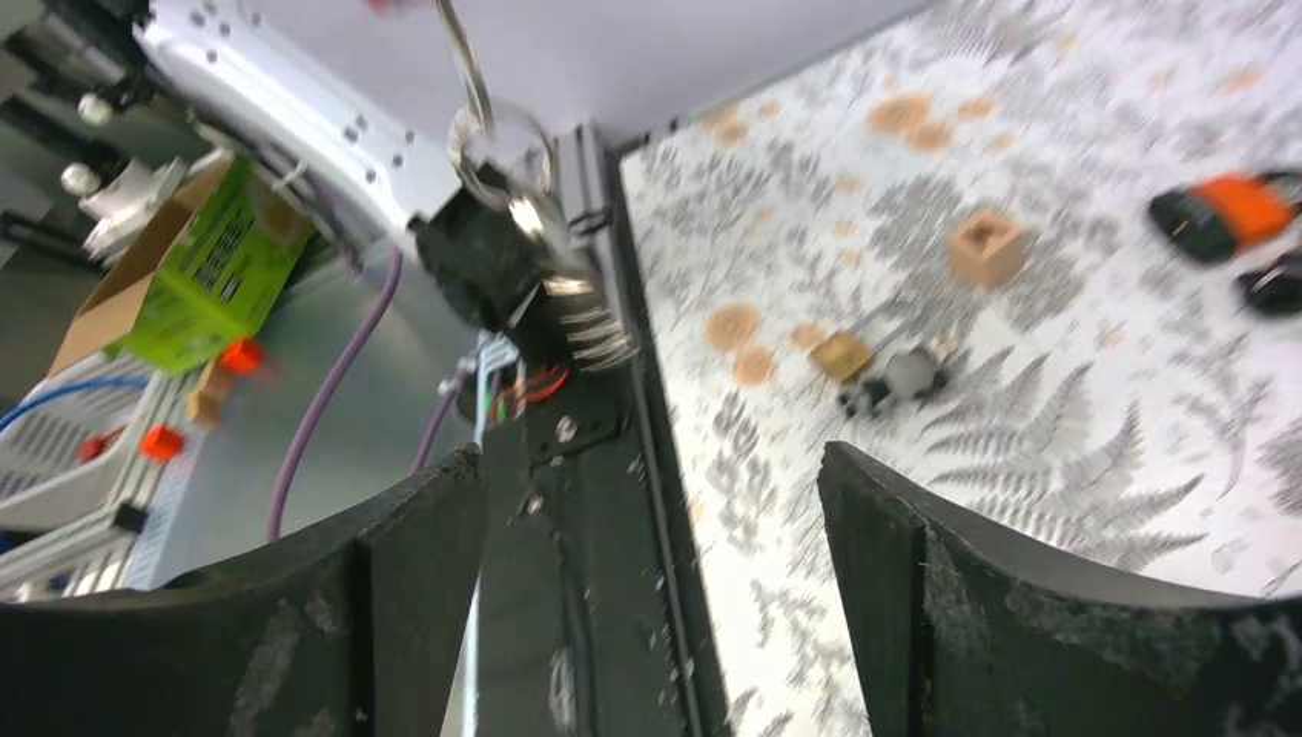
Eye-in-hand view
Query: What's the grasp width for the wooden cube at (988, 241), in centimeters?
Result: 4.0cm
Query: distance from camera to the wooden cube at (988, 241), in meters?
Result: 0.369m
